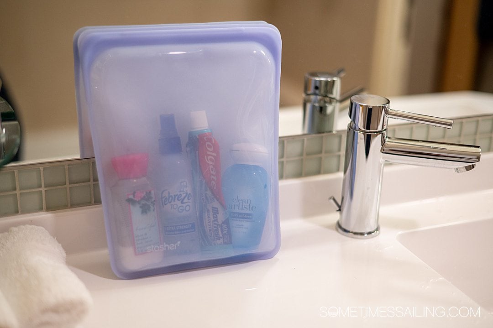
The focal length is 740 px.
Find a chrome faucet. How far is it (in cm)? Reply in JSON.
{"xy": [382, 152], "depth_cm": 84.2}
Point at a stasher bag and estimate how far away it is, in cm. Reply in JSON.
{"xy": [182, 142], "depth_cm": 77.8}
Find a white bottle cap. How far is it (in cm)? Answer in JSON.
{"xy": [249, 153], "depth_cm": 79.4}
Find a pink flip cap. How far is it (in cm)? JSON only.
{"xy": [130, 165], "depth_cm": 76.7}
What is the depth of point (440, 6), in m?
0.981
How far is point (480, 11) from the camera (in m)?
1.013
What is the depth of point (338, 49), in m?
0.925
